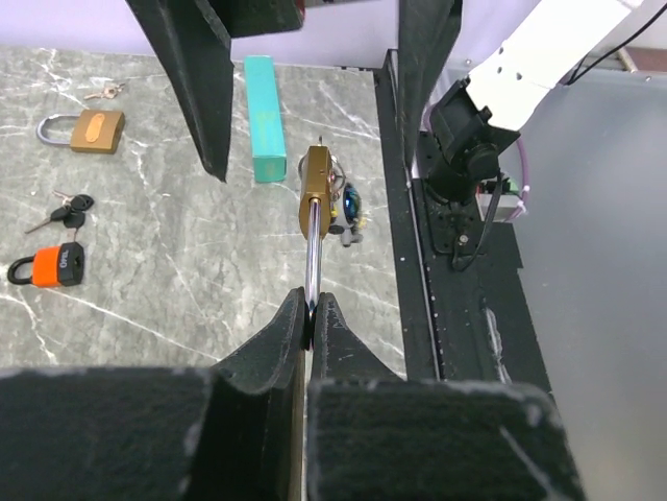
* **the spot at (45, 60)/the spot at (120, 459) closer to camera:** spot at (120, 459)
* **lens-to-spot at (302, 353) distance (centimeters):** 9.5
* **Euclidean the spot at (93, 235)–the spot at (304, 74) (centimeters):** 38.7
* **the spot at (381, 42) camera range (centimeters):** 66.9
